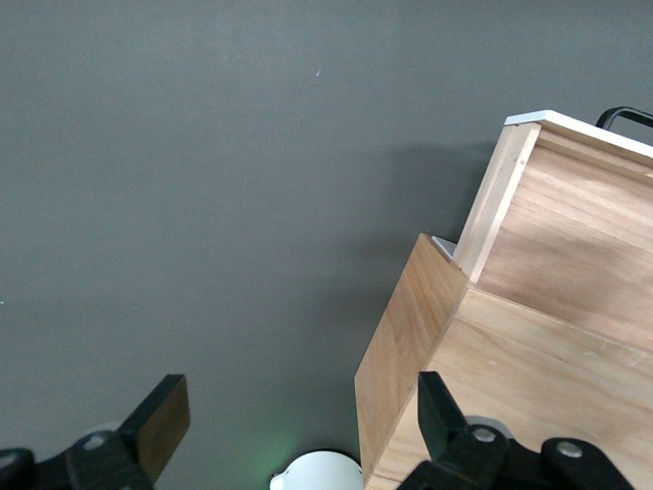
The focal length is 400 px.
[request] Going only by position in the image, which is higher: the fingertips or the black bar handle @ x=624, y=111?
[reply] the black bar handle @ x=624, y=111
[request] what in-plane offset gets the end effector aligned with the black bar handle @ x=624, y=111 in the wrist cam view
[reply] right: 0.292 m, up: 0.174 m
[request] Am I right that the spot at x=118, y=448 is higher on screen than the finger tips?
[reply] no
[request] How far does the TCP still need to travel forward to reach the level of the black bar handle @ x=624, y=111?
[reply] 0.227 m
